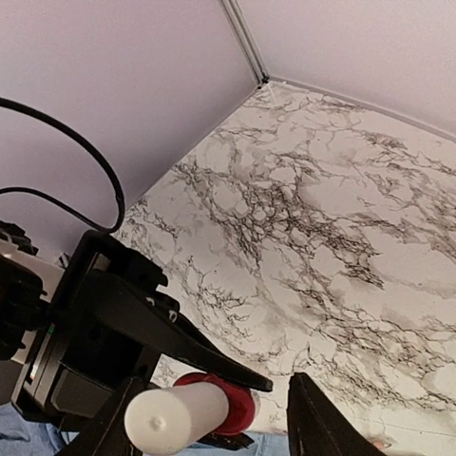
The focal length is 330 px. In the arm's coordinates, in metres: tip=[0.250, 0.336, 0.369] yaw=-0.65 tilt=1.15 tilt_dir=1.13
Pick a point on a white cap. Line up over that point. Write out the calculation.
White cap: pixel (168, 418)
Where the gripper would land: (215, 391)
Offset right in the image ≈ 0.004 m
Offset up in the image ≈ -0.011 m
Image right, in the arm's axes = (cos(yaw), sin(yaw)) = (cos(-0.65), sin(-0.65)) = (0.796, -0.605)
Image up, in the arm's axes = (-sin(yaw), cos(yaw)) = (0.605, 0.796)
Move = offset right · image right + offset up · image up = 0.004 · (0.796, -0.605) + (-0.011) · (0.605, 0.796) = (-0.003, -0.011) m
Target = tip + move = (0.250, 0.336) + (-0.003, -0.011) = (0.247, 0.325) m
Distance to move = √((-0.003)² + (-0.011)²) = 0.011 m
Lined up already (within 0.02 m)? 0.011 < 0.02, so yes
